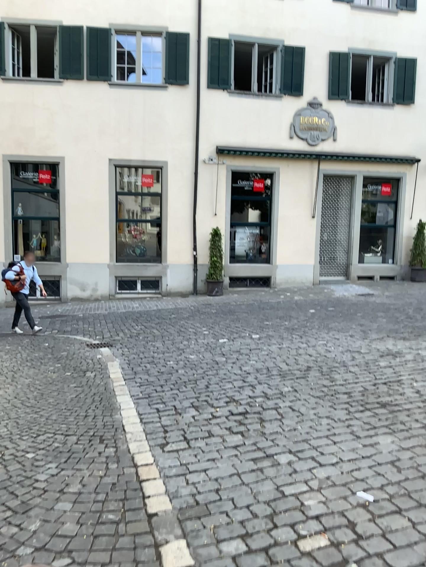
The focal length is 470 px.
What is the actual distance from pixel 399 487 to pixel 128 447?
5.96 feet

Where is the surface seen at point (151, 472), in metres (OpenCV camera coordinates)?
(-0.40, 1.21, 3.01)

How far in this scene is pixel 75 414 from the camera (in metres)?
4.14

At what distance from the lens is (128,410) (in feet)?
14.0

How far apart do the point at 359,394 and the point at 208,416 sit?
4.80 ft

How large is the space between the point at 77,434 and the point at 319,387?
7.64 feet

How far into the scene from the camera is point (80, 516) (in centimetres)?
250

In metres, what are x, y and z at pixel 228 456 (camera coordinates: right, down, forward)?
(0.10, 1.19, 3.21)

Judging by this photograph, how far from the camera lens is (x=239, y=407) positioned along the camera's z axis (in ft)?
13.8

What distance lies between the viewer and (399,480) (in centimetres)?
276

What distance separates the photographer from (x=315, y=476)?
9.39 feet

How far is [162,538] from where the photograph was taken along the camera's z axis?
2301 mm

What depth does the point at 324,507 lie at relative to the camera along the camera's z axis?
2525 mm

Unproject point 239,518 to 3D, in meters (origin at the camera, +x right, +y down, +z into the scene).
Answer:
(0.13, 1.23, 2.45)

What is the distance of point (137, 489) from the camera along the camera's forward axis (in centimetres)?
278
